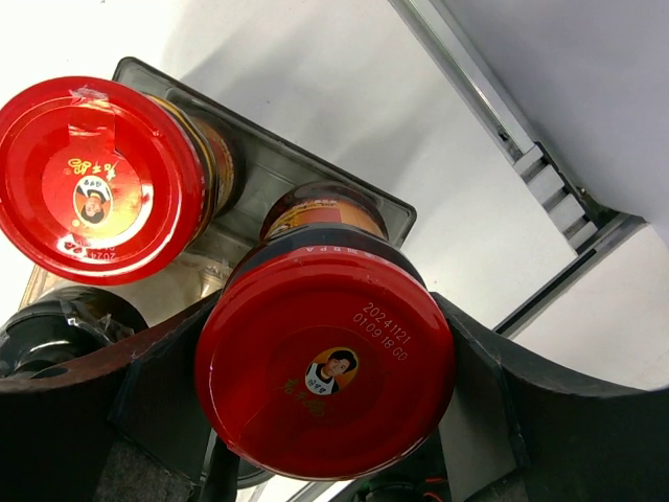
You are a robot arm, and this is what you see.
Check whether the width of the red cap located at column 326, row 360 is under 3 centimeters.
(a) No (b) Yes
a

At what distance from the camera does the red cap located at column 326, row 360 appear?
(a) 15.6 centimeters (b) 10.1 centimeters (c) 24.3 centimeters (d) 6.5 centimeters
b

